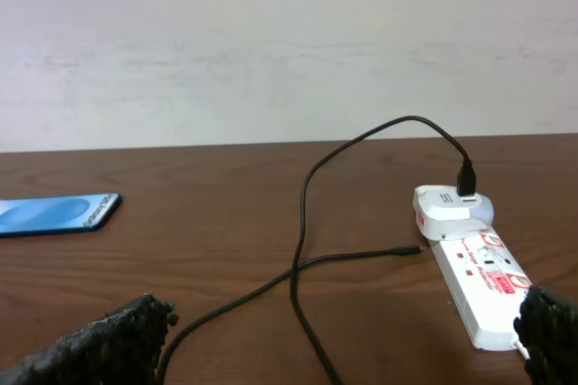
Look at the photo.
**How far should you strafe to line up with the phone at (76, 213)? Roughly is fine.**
left: 31 cm

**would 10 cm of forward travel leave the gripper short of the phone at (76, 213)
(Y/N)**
Y

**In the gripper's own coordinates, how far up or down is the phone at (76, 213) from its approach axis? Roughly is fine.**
down: 12 cm

